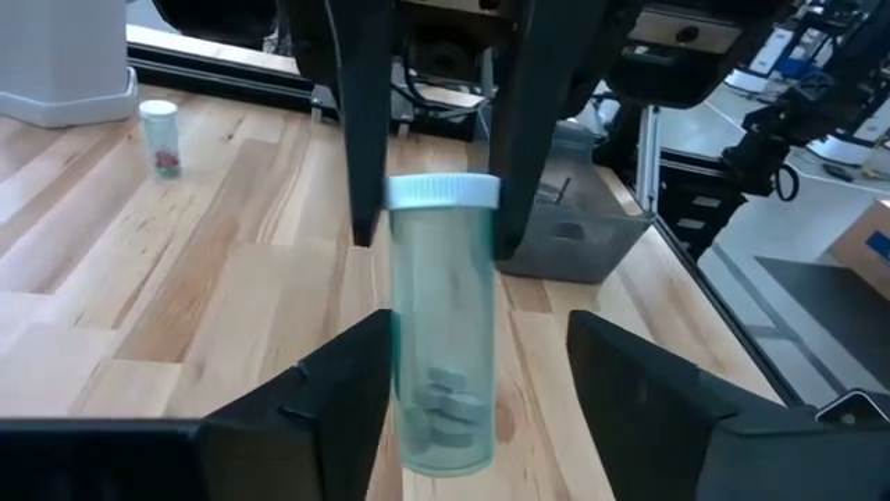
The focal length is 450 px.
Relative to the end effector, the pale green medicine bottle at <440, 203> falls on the left.
